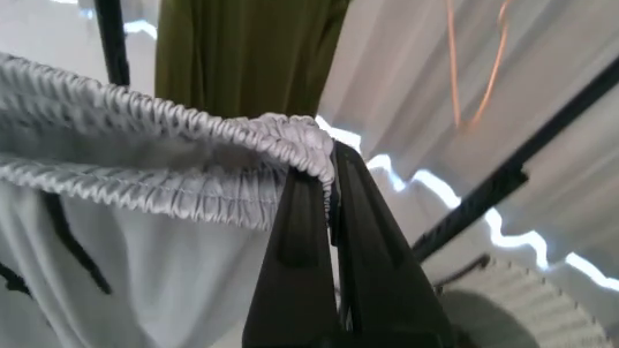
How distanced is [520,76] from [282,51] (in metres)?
0.86

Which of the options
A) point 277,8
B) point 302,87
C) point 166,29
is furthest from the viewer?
point 302,87

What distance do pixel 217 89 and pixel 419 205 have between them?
1091 millimetres

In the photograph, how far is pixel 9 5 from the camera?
1439 millimetres

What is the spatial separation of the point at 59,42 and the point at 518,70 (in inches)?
65.03

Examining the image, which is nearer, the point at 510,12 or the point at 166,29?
the point at 166,29

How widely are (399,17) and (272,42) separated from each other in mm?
760

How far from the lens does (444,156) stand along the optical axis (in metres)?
1.42

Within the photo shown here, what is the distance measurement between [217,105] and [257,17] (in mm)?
134

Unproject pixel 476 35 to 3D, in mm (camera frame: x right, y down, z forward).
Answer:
(479, -400, 1066)

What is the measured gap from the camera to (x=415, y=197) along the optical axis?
1448 millimetres

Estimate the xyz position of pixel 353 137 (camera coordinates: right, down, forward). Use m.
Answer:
(0.177, -0.150, 1.517)

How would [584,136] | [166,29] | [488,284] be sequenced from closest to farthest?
[166,29]
[488,284]
[584,136]

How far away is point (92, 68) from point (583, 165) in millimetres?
1749

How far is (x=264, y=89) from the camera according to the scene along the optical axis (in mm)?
591

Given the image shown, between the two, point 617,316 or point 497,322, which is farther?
point 617,316

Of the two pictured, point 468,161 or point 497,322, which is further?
point 468,161

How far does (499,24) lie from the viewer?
102.3 centimetres

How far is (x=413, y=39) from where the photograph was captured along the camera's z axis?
116.2 centimetres

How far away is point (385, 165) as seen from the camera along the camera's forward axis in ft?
4.89

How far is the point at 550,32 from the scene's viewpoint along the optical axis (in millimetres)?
993

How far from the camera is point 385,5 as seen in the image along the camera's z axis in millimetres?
1139

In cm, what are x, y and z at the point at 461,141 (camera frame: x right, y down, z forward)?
(54.1, -11.9, 134.1)
